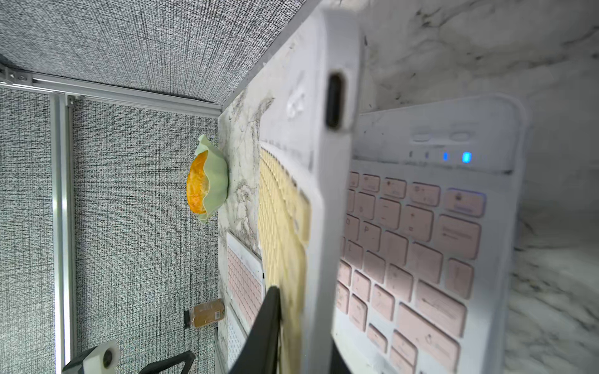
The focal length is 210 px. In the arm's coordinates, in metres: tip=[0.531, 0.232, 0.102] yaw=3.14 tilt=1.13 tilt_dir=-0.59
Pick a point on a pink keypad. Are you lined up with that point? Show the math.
Pink keypad: pixel (387, 208)
Going straight down, the gripper lands at: (380, 277)
Error right in the picture ≈ 0.007 m
Error up in the picture ≈ 0.039 m
Picture right, in the arm's axes = (cos(yaw), sin(yaw)) = (cos(3.14), sin(3.14)) = (-1.000, 0.002)
Picture up, in the arm's axes = (-sin(yaw), cos(yaw)) = (-0.002, -1.000)
Move = error right · picture right + error up · picture up = 0.007 · (-1.000, 0.002) + 0.039 · (-0.002, -1.000) = (-0.007, -0.039) m
New position = tip + move = (0.531, 0.232) + (-0.007, -0.039) = (0.524, 0.193) m
Length of the move = √((-0.007)² + (-0.039)²) = 0.040 m
Lined up (within 0.02 m)? 0.040 ≥ 0.02, so no
